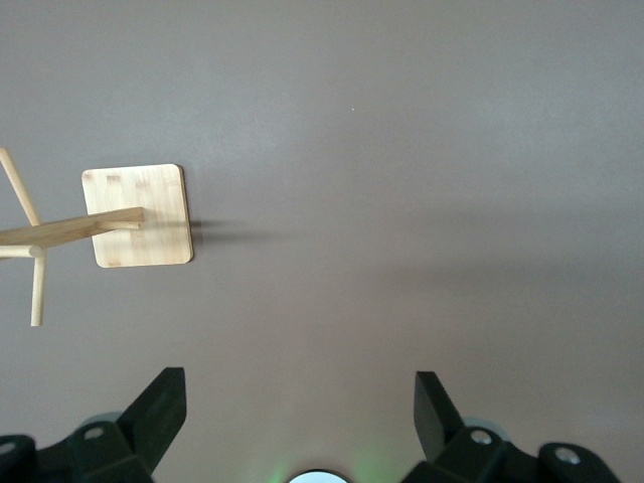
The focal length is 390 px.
How far is pixel column 57, row 206 from me, looking through this camera, in m? Just the number.
0.639
Estimate depth: pixel column 591, row 435. Use m. Just the number.
0.683
What's nearer the camera in this picture, pixel column 302, row 321 or pixel column 107, row 429?
pixel column 107, row 429
depth of pixel column 39, row 155
Use m. Just the number.
0.623
Pixel column 48, row 331 is how far from the camera, in m? Just the number.
0.682
How far away does pixel column 240, row 411 sit from the point where this was shot, in m? Just the number.
0.699
Measure the straight-line distance from pixel column 240, row 411 to pixel column 39, row 155. Use m. Just the number.
0.545
Using depth, how far is pixel column 48, row 331 from pixel column 302, row 321, in m? Just the number.
0.450
